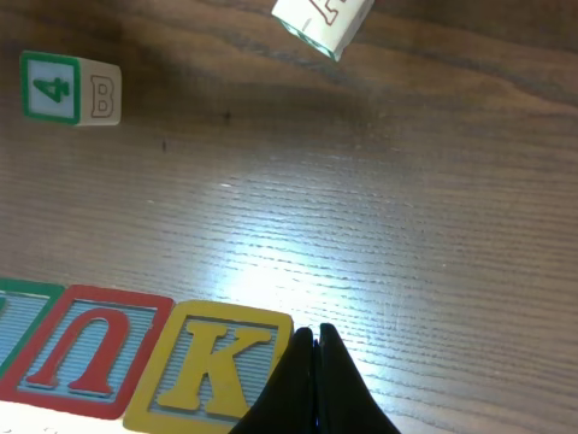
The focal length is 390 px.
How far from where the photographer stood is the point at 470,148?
176 millimetres

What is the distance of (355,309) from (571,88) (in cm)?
14.2

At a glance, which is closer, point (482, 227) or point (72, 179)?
point (482, 227)

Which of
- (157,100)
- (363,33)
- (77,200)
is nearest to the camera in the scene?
(363,33)

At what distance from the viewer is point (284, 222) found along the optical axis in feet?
0.66

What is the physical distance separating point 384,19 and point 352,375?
0.517ft

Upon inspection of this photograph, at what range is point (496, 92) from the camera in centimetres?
16.9

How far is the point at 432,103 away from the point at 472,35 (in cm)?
3.2

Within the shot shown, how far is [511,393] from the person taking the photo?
200 mm

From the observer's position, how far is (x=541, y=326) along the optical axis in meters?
0.19

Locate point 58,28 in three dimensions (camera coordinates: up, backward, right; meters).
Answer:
(0.096, -0.201, -0.117)

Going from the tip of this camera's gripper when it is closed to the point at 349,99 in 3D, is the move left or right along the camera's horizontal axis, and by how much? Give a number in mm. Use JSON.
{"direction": "right", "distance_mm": 25}

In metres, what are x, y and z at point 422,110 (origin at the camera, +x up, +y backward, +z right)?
(0.049, -0.176, 0.061)

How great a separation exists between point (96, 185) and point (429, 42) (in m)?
0.18

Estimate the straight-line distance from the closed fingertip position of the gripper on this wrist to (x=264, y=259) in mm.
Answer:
116

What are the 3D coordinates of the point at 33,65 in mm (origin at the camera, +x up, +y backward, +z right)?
(67, -176, -113)

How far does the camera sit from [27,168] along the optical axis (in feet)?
0.73

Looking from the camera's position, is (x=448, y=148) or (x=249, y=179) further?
(x=249, y=179)

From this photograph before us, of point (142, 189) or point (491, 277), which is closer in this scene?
point (491, 277)

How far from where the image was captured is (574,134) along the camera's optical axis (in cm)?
16.6

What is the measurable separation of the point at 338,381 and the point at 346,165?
13.6 centimetres

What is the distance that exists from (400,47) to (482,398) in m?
0.18

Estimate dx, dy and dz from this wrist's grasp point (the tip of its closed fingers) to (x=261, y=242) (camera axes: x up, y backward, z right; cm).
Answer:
(2.1, -11.2, -1.8)

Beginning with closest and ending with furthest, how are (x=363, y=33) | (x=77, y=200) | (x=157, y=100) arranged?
(x=363, y=33) < (x=157, y=100) < (x=77, y=200)

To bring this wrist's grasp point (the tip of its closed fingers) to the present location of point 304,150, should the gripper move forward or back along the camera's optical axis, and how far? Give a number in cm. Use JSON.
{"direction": "forward", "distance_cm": 9.6}

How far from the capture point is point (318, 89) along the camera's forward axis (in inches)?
7.22

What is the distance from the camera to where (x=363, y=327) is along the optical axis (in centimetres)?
20.7
